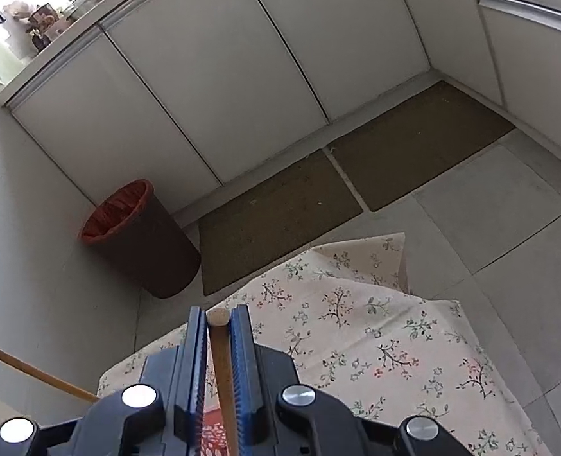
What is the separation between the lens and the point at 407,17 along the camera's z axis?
1.054 m

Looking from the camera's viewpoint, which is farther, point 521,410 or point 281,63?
point 281,63

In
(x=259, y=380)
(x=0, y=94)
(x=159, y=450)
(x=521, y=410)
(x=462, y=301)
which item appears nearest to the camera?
(x=159, y=450)

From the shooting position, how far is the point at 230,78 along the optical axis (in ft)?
3.541

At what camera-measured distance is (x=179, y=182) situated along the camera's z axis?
125.0 centimetres

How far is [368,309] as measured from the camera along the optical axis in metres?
0.498

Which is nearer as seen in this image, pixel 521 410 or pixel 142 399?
pixel 142 399

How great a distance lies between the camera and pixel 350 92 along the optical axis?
46.64 inches

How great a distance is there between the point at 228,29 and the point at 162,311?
84.3 centimetres

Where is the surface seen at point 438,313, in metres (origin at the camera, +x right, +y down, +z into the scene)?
(0.196, 0.103, 0.451)

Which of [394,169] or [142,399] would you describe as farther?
[394,169]

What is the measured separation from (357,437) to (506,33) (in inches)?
35.06

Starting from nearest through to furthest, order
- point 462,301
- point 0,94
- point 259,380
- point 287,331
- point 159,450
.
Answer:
point 159,450 < point 259,380 < point 287,331 < point 462,301 < point 0,94

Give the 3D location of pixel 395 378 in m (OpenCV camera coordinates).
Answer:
(0.137, 0.170, 0.420)

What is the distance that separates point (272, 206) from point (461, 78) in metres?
0.707

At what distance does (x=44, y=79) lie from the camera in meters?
0.944

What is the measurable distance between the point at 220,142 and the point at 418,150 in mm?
598

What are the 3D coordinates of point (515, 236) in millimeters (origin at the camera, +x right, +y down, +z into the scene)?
(507, 20, 743)

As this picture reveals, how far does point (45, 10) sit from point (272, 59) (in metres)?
1.032

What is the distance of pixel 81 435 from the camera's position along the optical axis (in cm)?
5.9

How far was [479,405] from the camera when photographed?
0.348m

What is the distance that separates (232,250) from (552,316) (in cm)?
87.6

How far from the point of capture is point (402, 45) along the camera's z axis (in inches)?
43.79
